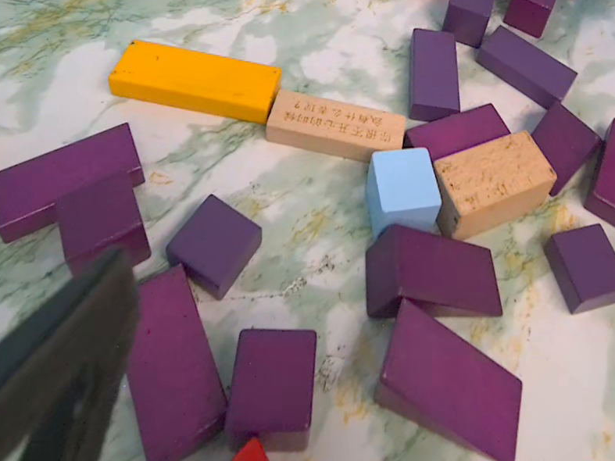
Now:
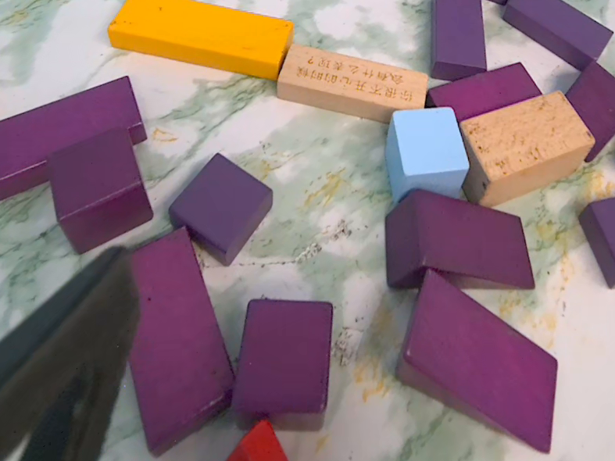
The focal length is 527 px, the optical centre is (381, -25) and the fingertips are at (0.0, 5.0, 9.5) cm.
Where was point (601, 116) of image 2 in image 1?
[563, 153]
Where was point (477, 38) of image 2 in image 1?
[452, 81]
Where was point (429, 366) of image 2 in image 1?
[404, 388]
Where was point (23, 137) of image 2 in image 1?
[30, 183]
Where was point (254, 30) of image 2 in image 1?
[245, 77]
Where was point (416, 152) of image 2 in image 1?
[394, 190]
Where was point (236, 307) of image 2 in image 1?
[228, 337]
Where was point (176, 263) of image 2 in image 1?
[173, 298]
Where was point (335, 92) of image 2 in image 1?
[320, 134]
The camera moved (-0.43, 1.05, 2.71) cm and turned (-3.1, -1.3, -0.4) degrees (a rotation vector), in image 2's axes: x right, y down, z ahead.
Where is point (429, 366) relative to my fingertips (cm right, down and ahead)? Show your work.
In image 1: (404, 388)
Lens distortion: small, but non-square pixels can throw off triangulation
Depth ≈ 18.0 cm
Right of the camera ≈ 1.6 cm
Down from the camera ≈ 12.6 cm
From the fingertips = (right, down, depth) - fingertips = (1.6, 12.6, 18.0) - (0.0, 5.0, 9.5) = (1.6, 7.6, 8.5) cm
Is that point where the fingertips would close? no
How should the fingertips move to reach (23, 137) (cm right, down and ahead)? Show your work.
In image 1: (30, 183)
Lens distortion: small
Without the rotation = (30, 183) rotated by (3.1, 1.3, 0.4) degrees = (52, 146)
Disparity in x = 52 - 23 = 29 px
Pixels from centre = 52 - 381 = -329 px
Depth = (focal length × move right - pixels from centre × move ahead) / disparity = (527 × (-0.43) - (-329) × 2.71) / 29 = (-226.61 - (-891.59)) / 29 = 664.98 / 29 = 22.9 cm
Right of the camera ≈ -15.7 cm
Down from the camera ≈ 6.6 cm
From the fingertips = (right, down, depth) - fingertips = (-15.7, 6.6, 22.9) - (0.0, 5.0, 9.5) = (-15.7, 1.6, 13.4) cm
Is that point where the fingertips would close? no
